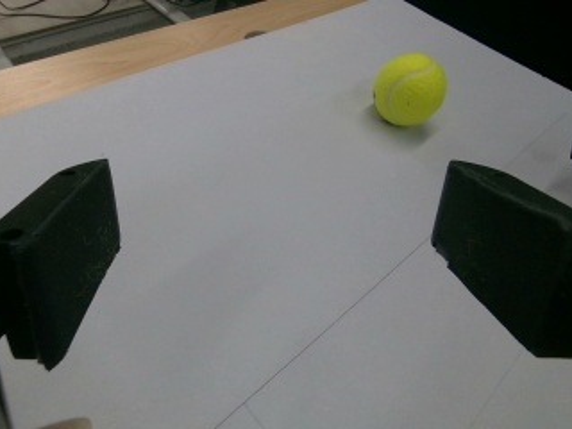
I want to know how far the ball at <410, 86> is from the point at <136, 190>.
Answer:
25.3 cm
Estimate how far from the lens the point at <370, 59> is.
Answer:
48.1 cm
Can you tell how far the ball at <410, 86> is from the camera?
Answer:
35.6 cm
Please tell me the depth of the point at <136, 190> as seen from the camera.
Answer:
28.8 cm
